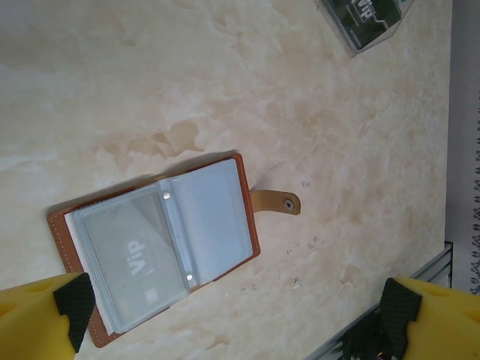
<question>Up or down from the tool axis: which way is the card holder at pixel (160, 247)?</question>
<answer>down</answer>
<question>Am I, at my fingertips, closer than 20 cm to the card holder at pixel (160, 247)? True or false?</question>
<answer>true</answer>
